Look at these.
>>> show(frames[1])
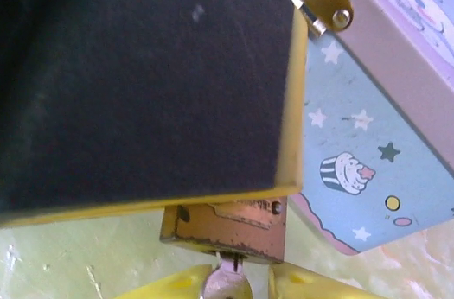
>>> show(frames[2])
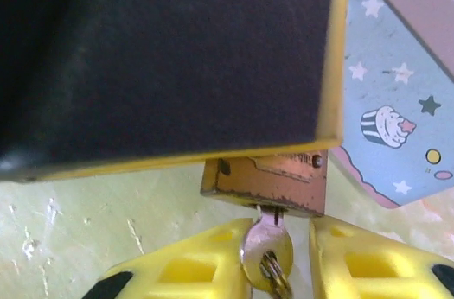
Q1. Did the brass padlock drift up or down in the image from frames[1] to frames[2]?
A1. Up

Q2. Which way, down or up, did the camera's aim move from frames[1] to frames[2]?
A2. Down

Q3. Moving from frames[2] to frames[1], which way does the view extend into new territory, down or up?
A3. Up

